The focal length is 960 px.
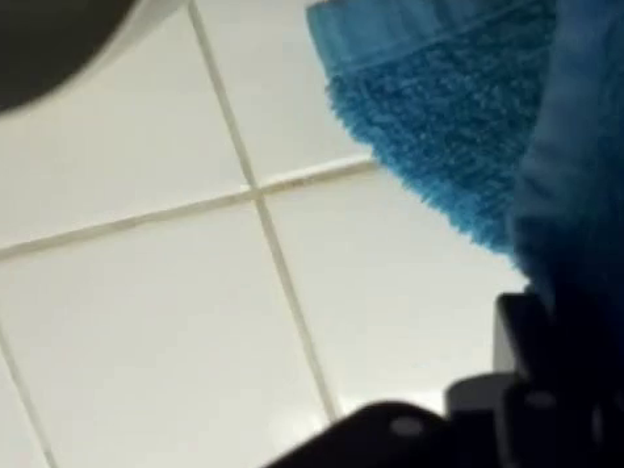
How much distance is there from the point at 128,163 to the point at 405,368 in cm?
9.9

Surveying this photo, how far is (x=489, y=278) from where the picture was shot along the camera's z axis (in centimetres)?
24.4

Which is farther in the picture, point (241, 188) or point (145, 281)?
point (145, 281)

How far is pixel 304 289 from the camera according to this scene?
10.60 inches

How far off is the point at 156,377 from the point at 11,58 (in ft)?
0.373

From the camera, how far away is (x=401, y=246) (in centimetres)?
25.2

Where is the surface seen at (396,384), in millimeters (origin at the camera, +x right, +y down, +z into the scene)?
(24, 42, 266)

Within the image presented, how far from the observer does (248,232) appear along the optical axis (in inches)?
10.68

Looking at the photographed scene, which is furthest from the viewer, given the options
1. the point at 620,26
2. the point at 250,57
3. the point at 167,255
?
the point at 167,255

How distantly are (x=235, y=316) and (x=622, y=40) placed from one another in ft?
0.544

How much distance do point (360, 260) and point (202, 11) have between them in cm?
7.8

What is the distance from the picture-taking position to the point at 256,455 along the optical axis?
29.5 cm

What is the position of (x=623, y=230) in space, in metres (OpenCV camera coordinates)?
(0.049, -0.001, 0.148)

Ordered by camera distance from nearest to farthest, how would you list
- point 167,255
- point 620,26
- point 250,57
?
point 620,26
point 250,57
point 167,255

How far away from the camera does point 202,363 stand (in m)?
0.293

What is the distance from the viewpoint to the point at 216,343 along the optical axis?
28.8 centimetres

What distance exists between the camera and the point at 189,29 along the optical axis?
259mm

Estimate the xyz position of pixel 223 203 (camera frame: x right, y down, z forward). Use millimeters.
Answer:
(-24, -9, 272)

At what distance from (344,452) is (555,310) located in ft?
0.179

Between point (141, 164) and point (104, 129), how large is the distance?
0.049 feet

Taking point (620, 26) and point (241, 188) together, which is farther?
point (241, 188)

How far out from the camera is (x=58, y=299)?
0.309 metres
